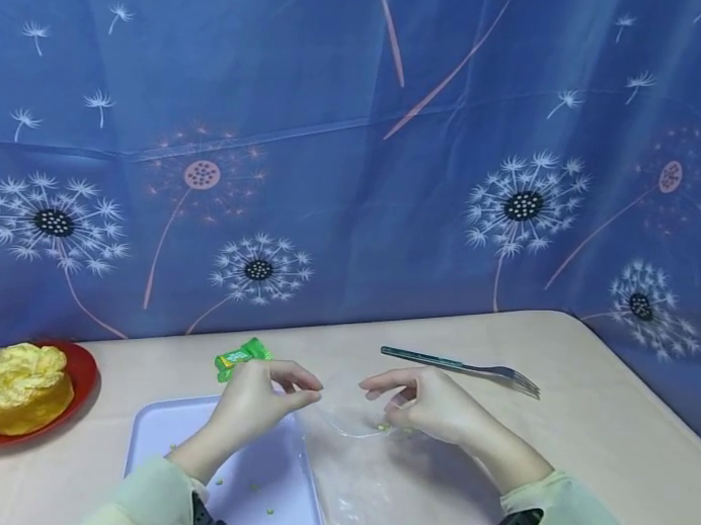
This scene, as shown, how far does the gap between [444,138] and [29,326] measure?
679mm

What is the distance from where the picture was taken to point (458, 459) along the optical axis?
0.596 metres

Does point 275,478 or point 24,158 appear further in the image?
point 275,478

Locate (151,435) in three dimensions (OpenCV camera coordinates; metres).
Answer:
(-0.248, 0.242, 0.563)

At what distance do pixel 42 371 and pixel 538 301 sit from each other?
777mm

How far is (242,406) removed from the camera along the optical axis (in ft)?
1.452

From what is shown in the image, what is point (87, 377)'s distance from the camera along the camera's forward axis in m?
0.639

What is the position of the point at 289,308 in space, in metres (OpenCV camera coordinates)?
(-0.095, 0.080, 0.728)

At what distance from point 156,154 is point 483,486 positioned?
0.552 m

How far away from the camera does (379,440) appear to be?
23.55 inches

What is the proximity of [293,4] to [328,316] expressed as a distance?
48.7 cm

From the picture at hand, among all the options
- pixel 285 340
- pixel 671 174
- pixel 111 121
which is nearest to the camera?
pixel 111 121

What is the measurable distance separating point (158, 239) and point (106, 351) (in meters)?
0.290

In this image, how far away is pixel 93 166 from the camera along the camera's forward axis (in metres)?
0.488

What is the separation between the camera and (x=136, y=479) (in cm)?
38.0

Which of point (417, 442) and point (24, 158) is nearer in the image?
point (24, 158)

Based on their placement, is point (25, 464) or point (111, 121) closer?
point (111, 121)

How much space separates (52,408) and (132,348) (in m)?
0.156

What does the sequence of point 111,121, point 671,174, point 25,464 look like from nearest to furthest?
1. point 111,121
2. point 25,464
3. point 671,174

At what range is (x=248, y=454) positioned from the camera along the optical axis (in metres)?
0.568

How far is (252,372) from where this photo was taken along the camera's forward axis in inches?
18.53

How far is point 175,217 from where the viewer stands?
1.830ft

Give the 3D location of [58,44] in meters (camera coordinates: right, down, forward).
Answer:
(-0.280, -0.235, 0.407)
